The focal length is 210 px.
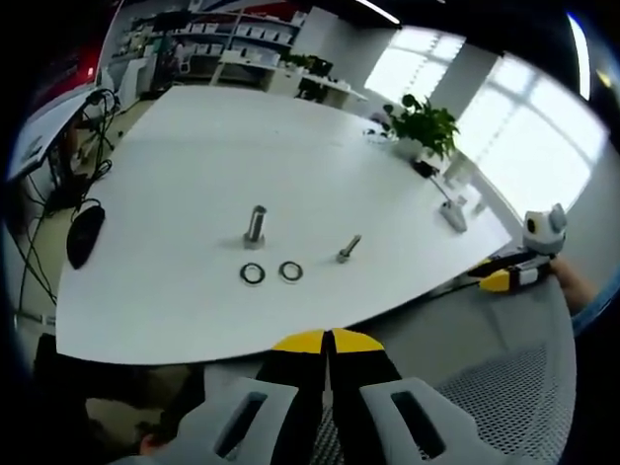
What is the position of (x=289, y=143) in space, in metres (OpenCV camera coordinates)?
(-0.063, -0.265, 0.584)

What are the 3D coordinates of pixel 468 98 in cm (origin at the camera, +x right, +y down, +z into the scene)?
(213.2, -188.6, 179.0)

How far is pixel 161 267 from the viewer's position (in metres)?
0.232

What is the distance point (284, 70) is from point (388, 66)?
2275 millimetres

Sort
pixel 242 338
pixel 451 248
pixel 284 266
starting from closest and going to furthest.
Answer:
pixel 242 338
pixel 284 266
pixel 451 248

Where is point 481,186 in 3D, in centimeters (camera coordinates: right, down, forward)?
(204.5, -57.9, 184.5)

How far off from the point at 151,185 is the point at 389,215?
1.803 ft

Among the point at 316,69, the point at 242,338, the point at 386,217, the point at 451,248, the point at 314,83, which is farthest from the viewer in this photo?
the point at 314,83

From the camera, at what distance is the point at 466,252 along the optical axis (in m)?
0.570

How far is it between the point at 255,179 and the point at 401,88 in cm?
404.8

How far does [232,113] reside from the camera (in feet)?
2.062

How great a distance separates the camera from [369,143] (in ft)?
2.887

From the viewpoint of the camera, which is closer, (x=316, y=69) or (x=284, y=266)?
(x=284, y=266)

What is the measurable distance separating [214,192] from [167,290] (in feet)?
0.667

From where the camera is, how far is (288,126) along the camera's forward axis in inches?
26.67

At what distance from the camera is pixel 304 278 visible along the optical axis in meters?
0.305

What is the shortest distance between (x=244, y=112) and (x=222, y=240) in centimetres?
60.1

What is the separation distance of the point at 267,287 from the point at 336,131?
29.96 inches

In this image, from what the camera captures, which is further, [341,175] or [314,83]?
[314,83]

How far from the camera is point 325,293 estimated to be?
0.983 feet

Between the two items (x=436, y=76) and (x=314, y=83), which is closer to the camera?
(x=436, y=76)

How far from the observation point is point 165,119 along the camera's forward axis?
1.553 ft

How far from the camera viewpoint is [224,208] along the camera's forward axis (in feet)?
1.112
